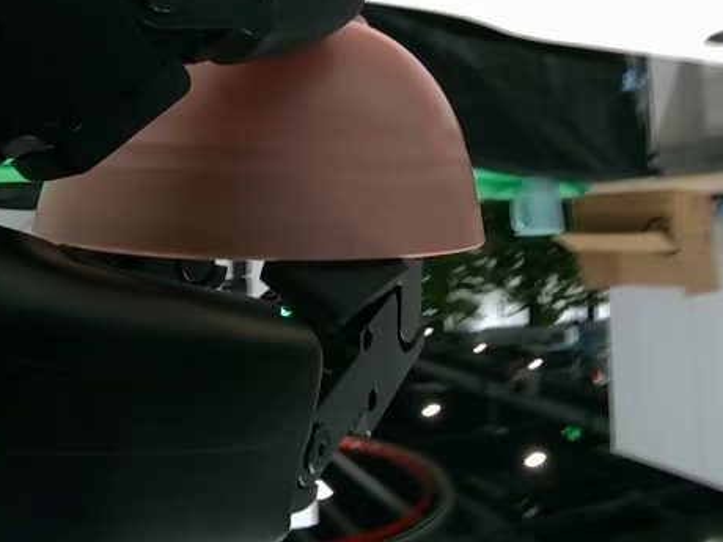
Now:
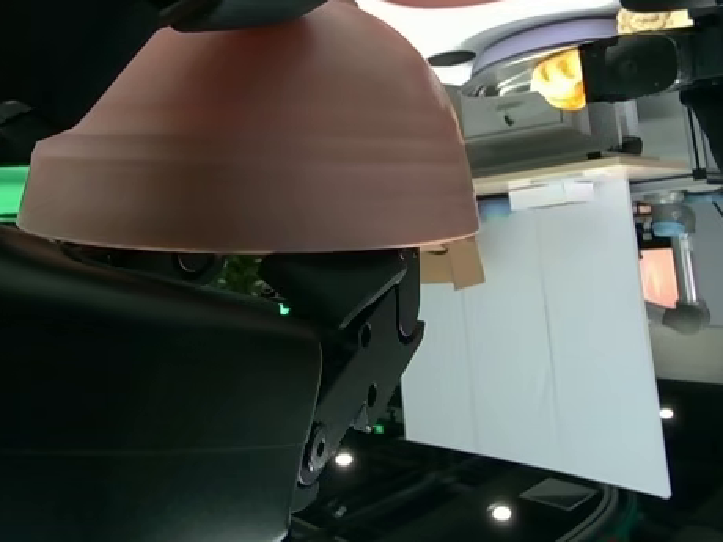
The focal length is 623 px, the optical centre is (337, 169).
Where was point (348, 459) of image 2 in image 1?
[539, 460]
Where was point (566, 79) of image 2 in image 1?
out of view
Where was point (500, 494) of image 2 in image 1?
[716, 531]
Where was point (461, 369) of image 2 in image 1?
[686, 383]
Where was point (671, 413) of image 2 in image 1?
out of view
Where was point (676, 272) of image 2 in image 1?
out of view
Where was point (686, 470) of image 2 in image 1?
out of view
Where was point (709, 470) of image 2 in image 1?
out of view
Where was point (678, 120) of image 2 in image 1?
out of view
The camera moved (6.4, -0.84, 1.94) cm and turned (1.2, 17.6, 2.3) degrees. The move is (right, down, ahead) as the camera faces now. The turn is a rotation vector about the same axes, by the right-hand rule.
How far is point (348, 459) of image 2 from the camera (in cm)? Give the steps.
Same point in image 1: (539, 460)
Lens distortion: small
Without the rotation = (539, 460) rotated by (-1.2, -17.6, -2.3) degrees = (353, 456)
Disparity in x = 353 - 348 = 5 px, too small to triangulate
Depth by eye ≈ 473.4 cm
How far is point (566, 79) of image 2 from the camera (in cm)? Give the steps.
Same point in image 1: out of view, so can't triangulate
Depth by eye ≈ 62.1 cm
